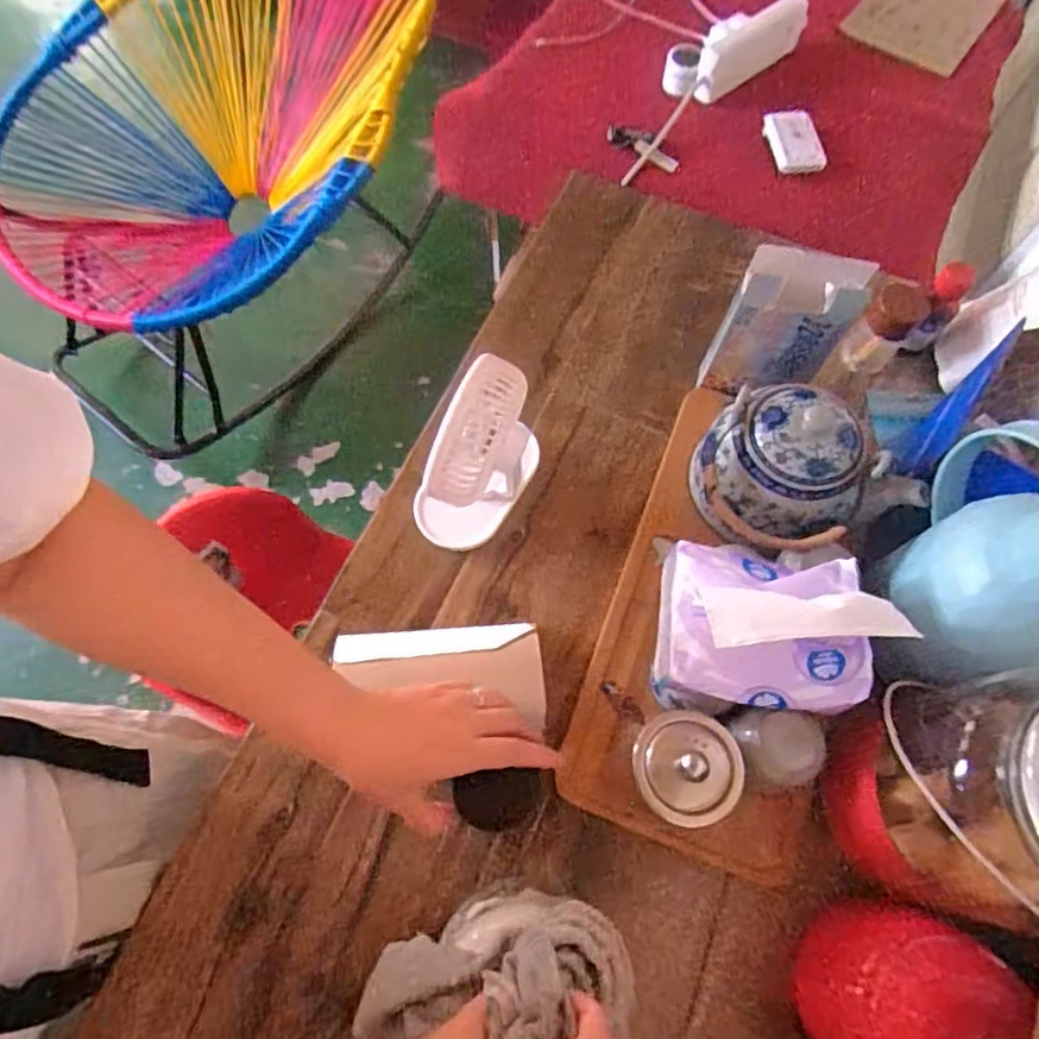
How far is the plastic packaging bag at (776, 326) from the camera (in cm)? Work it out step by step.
Endpoints: (696, 385), (878, 266)
Actual span ≈ 19.3 cm
Apparent span = √((878 - 696)² + (385 - 266)²) = 217 px
Focal length ≈ 670 px
Distance from the camera = focal length · actual span / apparent span = 670 · 19.3 / 217 = 59.6 cm
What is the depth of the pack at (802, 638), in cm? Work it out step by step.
Endpoints: (658, 609), (920, 636)
Actual span ≈ 18.2 cm
Apparent span = √((920 - 658)² + (636 - 609)²) = 263 px
Distance from the camera = focal length · actual span / apparent span = 670 · 18.2 / 263 = 46.4 cm
